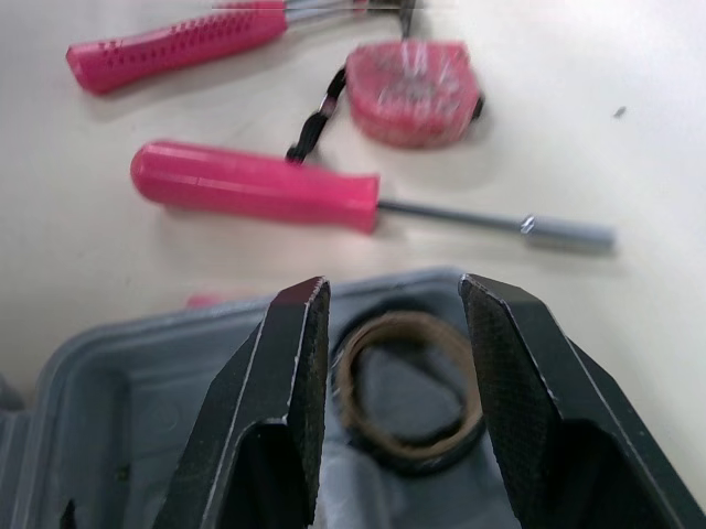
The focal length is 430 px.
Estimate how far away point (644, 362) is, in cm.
12.1
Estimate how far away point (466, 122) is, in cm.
16.9
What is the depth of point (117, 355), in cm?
10.9
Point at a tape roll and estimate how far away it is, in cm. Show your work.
Pixel: (403, 456)
Endpoints: (393, 312), (420, 474)
Span in pixels = sqrt((420 - 393)**2 + (474 - 312)**2) = 164 px
Physical span ~ 4.0 cm
Distance = focal length * physical span / span in pixels = 430 * 4.0 / 164 = 10.5 cm
